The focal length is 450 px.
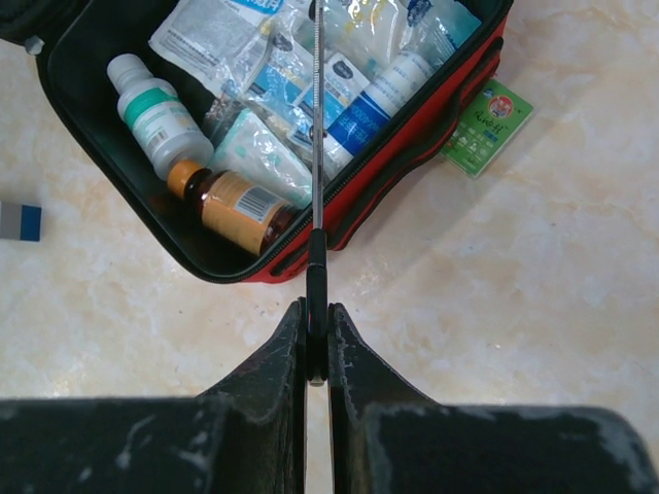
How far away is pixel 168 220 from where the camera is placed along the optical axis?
11.10 inches

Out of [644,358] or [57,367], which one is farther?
[57,367]

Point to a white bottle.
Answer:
(153, 113)

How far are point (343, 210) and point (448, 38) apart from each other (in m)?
0.127

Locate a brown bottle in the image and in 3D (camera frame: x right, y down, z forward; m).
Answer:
[231,206], at (-0.064, -0.027, 0.293)

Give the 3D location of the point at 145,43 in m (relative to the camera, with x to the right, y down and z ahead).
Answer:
(-0.143, -0.158, 0.345)

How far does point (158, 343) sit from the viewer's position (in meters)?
0.366

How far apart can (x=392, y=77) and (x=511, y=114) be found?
0.083 meters

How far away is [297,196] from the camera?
31.1cm

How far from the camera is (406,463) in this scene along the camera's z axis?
31 mm

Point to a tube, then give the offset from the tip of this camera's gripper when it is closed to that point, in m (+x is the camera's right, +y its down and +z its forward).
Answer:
[380, 98], offset (0.034, -0.112, 0.123)

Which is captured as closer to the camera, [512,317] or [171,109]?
[512,317]

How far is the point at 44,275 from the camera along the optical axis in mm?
399

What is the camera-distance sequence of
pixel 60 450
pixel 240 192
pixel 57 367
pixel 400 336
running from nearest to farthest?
pixel 60 450, pixel 240 192, pixel 400 336, pixel 57 367

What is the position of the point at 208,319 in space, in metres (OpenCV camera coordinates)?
(-0.096, 0.058, 0.355)

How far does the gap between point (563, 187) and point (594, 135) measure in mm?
39

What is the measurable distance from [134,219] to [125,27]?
148 mm

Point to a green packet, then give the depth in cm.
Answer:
(486, 124), 29.0 cm

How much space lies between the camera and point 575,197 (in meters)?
0.291

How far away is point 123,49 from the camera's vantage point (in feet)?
1.108

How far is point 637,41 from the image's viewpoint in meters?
0.286
